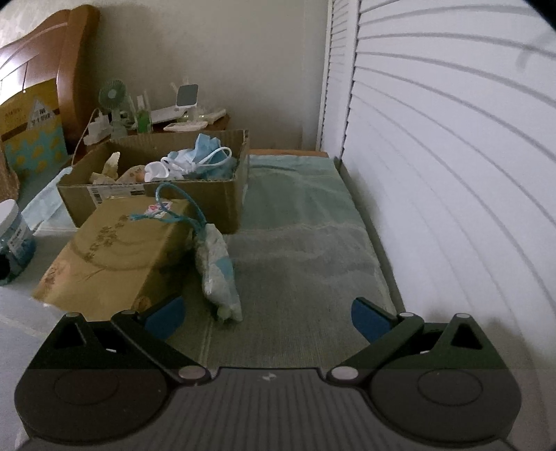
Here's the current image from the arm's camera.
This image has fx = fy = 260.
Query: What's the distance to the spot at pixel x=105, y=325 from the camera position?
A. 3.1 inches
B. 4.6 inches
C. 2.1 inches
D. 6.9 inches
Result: A. 3.1 inches
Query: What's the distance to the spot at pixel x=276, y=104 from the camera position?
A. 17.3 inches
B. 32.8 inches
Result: B. 32.8 inches
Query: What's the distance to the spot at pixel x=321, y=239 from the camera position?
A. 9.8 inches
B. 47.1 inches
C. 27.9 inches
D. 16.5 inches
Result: A. 9.8 inches
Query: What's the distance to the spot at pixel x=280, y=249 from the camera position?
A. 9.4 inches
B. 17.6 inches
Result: A. 9.4 inches
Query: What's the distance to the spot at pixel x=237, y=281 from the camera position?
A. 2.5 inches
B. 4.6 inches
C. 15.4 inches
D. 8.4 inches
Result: D. 8.4 inches
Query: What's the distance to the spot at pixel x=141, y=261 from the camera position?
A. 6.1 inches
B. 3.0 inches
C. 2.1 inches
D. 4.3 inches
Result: A. 6.1 inches
